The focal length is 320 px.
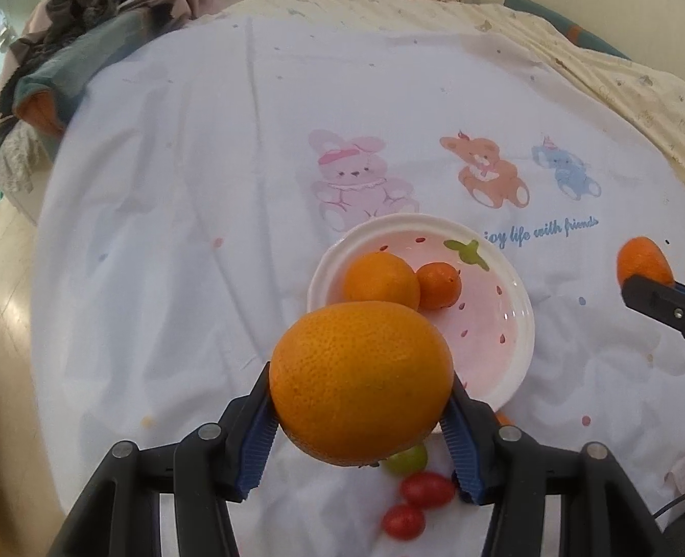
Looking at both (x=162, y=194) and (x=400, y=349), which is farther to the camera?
(x=162, y=194)

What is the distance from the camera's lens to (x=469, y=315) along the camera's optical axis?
0.274m

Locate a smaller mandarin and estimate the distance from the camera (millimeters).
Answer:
(439, 286), 249 millimeters

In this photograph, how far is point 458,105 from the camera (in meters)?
0.427

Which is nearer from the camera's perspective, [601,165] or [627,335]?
[627,335]

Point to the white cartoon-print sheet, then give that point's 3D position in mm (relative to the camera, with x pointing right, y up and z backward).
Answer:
(204,219), at (-138, 59, -291)

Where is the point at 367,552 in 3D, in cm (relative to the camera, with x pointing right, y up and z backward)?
(1.5, -19.7, -16.2)

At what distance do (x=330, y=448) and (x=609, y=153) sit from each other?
2.305 ft

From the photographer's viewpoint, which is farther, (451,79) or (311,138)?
(451,79)

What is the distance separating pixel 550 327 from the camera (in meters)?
0.260

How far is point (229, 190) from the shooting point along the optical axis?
1.016 feet

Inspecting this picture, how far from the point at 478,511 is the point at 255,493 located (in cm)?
17.3

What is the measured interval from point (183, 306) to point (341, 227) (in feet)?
0.549

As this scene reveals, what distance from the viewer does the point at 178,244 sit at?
0.272 m

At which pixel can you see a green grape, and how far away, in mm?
(408,460), 191 mm

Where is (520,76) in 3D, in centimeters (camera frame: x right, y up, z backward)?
(40.2, 47.5, -53.1)

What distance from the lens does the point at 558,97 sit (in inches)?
19.51

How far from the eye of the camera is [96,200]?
27.0cm

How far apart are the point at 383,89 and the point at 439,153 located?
165 millimetres

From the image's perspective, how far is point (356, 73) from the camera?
447 mm
